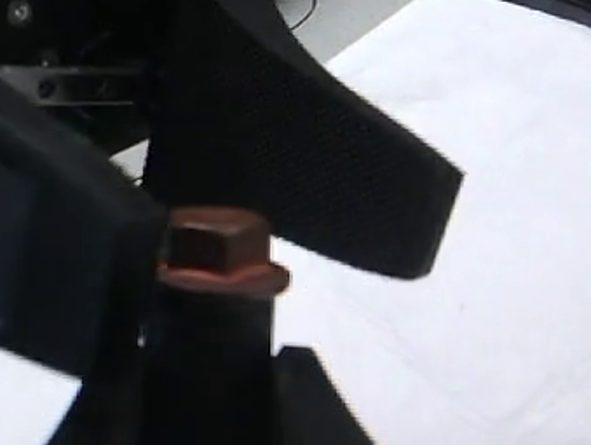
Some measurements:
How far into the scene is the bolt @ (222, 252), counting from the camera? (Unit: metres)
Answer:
0.105m
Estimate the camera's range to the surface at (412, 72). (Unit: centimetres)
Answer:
70.9cm
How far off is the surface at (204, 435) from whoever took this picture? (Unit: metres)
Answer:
0.107m
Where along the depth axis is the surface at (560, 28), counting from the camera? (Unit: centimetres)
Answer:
68.1cm
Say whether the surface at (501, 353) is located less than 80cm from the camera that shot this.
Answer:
yes
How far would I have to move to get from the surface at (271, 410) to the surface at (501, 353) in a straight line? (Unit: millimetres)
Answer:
391mm
